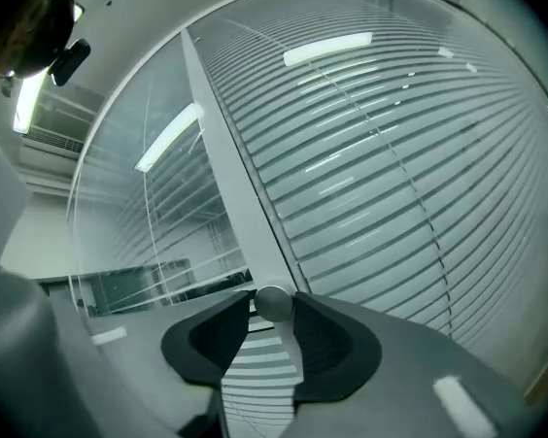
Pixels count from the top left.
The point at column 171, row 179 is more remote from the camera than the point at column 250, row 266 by 8.7 cm.
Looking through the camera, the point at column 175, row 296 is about 18.7 cm away.
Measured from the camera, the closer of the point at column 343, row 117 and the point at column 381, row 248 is the point at column 381, row 248.
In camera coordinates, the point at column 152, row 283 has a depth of 20.5 cm.
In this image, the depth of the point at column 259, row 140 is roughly 17.5 cm.
